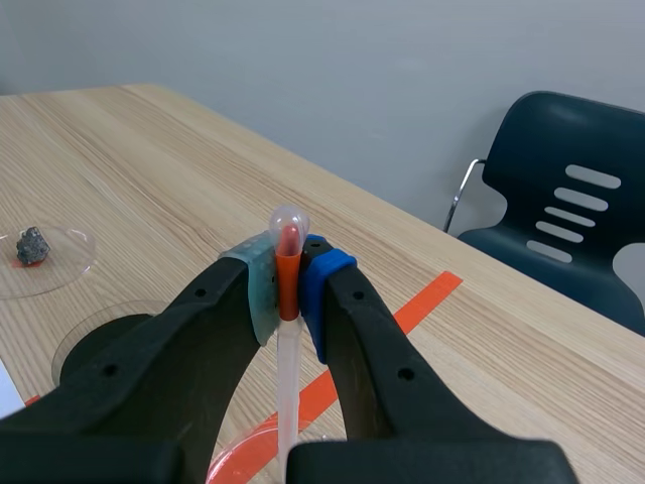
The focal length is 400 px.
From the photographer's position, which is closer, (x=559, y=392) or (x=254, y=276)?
(x=254, y=276)

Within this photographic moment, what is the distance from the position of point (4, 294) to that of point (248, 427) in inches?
8.37

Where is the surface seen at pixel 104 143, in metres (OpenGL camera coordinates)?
(-0.295, 0.127, -0.514)

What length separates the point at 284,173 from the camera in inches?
20.19

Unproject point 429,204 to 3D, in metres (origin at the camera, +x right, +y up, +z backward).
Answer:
(0.267, 0.095, -1.045)

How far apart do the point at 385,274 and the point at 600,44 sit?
0.749m

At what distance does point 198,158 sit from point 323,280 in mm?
470

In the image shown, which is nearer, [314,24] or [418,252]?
[418,252]

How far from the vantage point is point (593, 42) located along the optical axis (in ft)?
2.514

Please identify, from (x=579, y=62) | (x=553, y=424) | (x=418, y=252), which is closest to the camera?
(x=553, y=424)

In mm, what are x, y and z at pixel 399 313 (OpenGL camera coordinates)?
(59, -61, -331)

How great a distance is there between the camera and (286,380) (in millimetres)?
128

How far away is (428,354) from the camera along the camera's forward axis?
0.982 ft

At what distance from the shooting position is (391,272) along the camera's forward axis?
0.375 meters

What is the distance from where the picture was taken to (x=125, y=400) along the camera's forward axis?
53 millimetres

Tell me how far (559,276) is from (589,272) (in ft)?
0.277

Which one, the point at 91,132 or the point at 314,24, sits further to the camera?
the point at 314,24

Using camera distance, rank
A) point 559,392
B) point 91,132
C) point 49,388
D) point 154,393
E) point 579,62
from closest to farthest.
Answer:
point 154,393
point 49,388
point 559,392
point 91,132
point 579,62

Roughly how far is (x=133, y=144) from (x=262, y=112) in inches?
20.05

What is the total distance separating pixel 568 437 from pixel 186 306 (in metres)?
0.286

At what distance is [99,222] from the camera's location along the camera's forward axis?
376mm

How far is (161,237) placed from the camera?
37.2 centimetres

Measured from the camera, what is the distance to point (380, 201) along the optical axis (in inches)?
19.19
